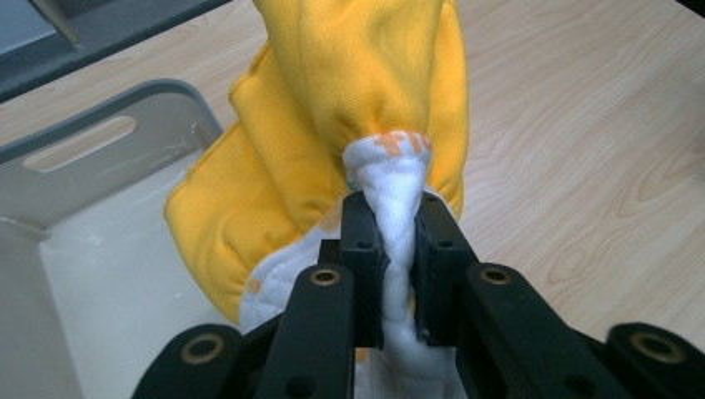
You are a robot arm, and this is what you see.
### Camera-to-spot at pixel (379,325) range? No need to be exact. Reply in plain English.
0.08 meters.

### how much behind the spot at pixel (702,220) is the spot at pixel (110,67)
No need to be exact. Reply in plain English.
About 0.08 meters.

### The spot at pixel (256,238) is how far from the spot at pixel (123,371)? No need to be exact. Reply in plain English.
They're about 0.21 meters apart.

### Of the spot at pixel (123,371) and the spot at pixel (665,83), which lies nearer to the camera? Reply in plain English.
the spot at pixel (123,371)

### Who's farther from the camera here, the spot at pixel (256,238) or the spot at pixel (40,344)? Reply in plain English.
The spot at pixel (40,344) is farther.

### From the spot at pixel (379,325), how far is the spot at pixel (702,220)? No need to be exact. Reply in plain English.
About 0.39 meters, straight-line.

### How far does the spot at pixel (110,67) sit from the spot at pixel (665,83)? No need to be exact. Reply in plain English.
~0.62 meters

